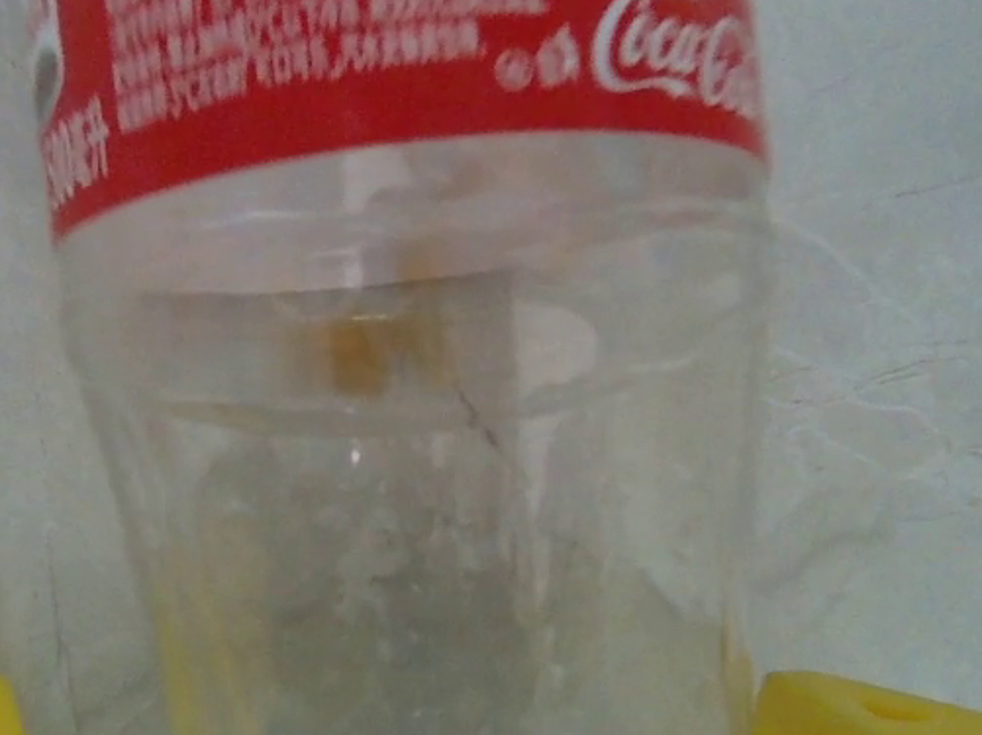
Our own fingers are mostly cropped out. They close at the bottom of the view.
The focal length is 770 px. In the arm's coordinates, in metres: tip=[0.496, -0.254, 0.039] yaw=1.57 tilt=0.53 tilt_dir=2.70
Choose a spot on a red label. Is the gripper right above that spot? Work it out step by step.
Red label: pixel (187, 67)
Spot straight below the gripper: (368, 691)
Error right in the image ≈ -0.022 m
Error up in the image ≈ 0.065 m
Image right, in the arm's axes = (cos(yaw), sin(yaw)) = (cos(1.57), sin(1.57)) = (0.001, 1.000)
Image up, in the arm's axes = (-sin(yaw), cos(yaw)) = (-1.000, 0.001)
Move = error right × image right + error up × image up = -0.022 × (0.001, 1.000) + 0.065 × (-1.000, 0.001) = (-0.065, -0.022) m
New position = tip + move = (0.496, -0.254) + (-0.065, -0.022) = (0.431, -0.276) m
Length of the move = √((-0.065)² + (-0.022)²) = 0.069 m
Lined up (within 0.02 m)? 0.069 ≥ 0.02, so no
